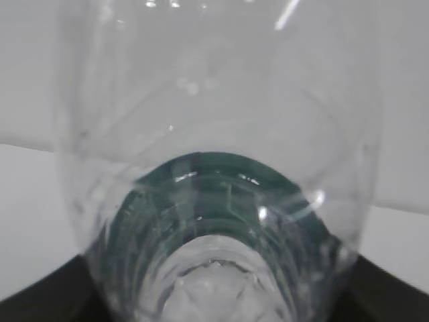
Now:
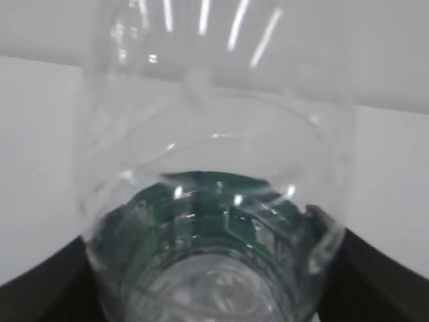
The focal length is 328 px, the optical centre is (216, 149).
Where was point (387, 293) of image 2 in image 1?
on the gripper
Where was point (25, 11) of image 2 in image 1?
[47, 117]
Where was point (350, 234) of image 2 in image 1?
on the gripper
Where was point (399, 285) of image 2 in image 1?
on the gripper
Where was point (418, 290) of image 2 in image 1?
on the gripper
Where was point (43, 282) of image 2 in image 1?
on the gripper
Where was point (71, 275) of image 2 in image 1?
on the gripper
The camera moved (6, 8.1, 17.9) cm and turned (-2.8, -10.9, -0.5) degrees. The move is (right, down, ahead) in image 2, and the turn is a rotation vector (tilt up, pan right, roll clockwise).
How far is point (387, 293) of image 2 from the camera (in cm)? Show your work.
Match in image 1: it moves with the camera, so can't triangulate
Depth ≈ 6.8 cm
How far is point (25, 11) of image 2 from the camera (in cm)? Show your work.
Match in image 1: (47, 117)
Lens distortion: small
Corrected for the turn = (47, 117) rotated by (2.8, 10.9, 0.5) degrees = (119, 103)
Disparity in x = 119 - 25 = 94 px
Pixels from centre = 119 - 216 = -97 px
Depth = (focal length · move right - pixels from centre · move ahead) / disparity = (328 · 6 - (-97) · 17.9) / 94 = (1968 - (-1736.3)) / 94 = 3704.3 / 94 = 39.4 cm
